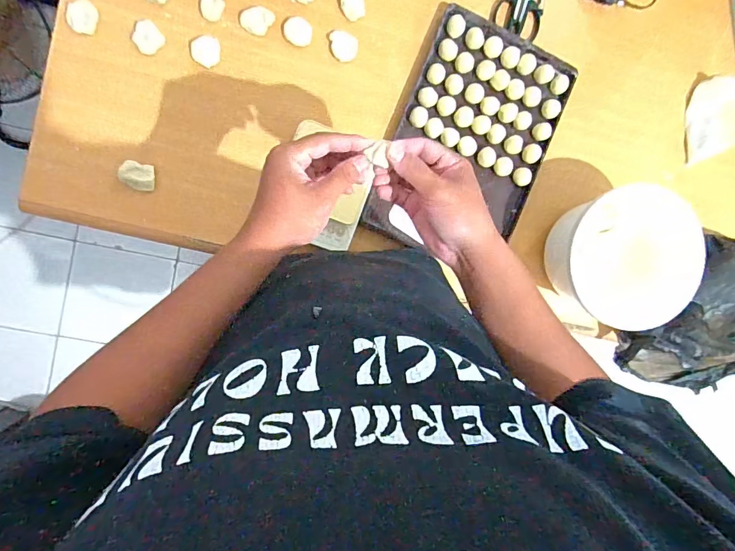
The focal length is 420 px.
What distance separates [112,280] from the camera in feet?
4.48

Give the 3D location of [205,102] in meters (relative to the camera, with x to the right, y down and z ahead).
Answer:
(-0.242, -0.260, 0.622)

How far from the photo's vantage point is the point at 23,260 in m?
1.29

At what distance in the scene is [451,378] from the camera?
0.25 m

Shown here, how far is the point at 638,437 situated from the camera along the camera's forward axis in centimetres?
31.6

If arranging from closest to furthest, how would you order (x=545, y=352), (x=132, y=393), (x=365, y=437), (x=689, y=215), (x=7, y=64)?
(x=365, y=437)
(x=132, y=393)
(x=545, y=352)
(x=689, y=215)
(x=7, y=64)

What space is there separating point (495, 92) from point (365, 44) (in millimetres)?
222

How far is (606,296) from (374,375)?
0.57 meters

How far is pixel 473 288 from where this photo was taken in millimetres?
397

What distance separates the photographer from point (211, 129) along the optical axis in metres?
0.63

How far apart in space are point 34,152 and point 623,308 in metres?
0.91

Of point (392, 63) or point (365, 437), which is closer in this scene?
point (365, 437)

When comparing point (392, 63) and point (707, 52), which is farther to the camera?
point (707, 52)

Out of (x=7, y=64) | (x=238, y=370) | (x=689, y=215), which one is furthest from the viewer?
(x=7, y=64)

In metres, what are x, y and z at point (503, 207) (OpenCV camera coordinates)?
(0.228, -0.115, 0.696)

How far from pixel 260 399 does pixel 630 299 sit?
0.64 m

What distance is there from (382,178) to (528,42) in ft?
1.46

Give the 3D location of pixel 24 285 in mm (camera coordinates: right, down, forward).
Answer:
(-1071, 30, 1315)

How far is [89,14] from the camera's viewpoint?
597 mm

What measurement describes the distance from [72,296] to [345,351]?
4.694 ft

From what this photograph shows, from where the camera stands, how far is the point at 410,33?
654 mm

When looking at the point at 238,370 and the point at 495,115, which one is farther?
the point at 495,115

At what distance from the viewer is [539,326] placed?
0.38 m
